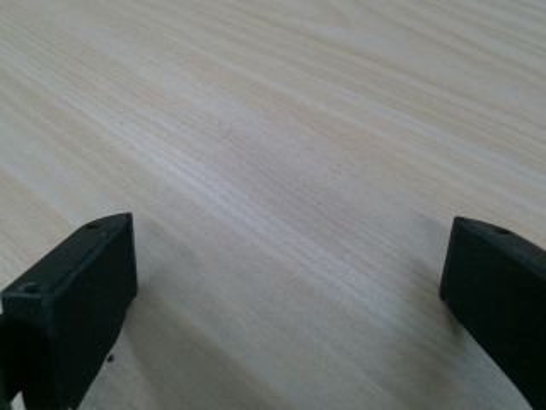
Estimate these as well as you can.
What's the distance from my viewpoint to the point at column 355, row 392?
9.3cm
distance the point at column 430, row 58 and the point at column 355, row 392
12.6cm
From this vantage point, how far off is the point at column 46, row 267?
6.0cm
